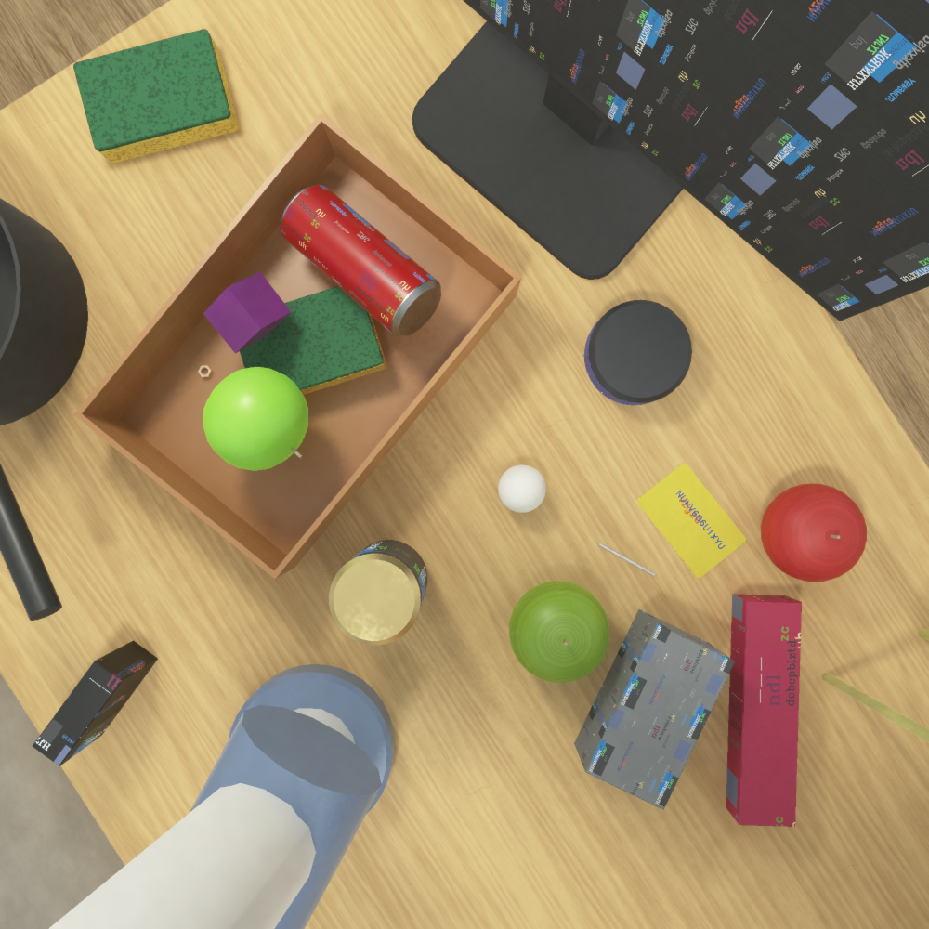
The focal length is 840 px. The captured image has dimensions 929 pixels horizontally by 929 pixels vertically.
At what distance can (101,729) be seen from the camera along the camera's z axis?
2.287 feet

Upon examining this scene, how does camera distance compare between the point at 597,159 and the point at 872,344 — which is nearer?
the point at 597,159

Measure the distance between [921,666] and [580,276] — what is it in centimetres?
44.4

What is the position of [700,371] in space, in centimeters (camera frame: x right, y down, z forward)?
(20.2, -8.0, 71.8)

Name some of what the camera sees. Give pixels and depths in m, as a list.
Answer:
- can [379, 593]: 0.595 m
- box [651, 709]: 0.647 m

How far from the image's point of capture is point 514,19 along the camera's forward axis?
0.599m

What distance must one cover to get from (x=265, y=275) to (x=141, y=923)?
1.681 feet

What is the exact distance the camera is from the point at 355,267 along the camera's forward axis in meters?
0.627

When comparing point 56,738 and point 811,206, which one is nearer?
point 811,206

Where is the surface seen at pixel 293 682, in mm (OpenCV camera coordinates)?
(-140, 178, 682)

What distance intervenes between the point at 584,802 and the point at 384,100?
62.7 cm

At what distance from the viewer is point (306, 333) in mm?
677

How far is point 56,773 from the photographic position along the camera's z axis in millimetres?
984

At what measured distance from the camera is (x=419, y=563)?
673 millimetres

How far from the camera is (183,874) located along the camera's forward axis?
388mm

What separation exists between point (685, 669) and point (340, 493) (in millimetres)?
299

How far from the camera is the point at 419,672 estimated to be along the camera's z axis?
71.7 cm

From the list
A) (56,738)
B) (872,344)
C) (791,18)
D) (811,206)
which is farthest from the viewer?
(872,344)
